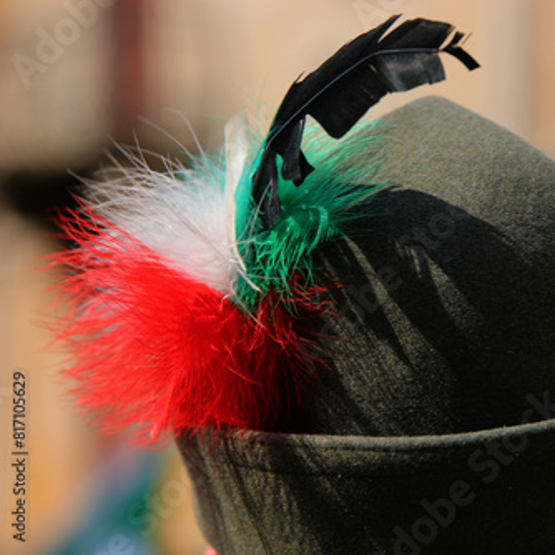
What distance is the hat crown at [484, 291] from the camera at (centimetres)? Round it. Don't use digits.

Fifty-three centimetres

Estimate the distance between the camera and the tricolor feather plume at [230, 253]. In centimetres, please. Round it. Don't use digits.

Fifty-four centimetres

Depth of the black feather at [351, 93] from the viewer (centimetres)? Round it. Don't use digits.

Fifty-four centimetres

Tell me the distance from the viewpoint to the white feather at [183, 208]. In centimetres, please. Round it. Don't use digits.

Fifty-seven centimetres

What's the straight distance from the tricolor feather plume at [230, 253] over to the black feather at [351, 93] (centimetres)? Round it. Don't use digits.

Ten centimetres

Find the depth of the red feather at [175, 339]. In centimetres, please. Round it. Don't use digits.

Fifty-four centimetres

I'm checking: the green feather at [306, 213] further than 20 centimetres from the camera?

Yes

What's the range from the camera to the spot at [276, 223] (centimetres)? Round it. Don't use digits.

Fifty-four centimetres

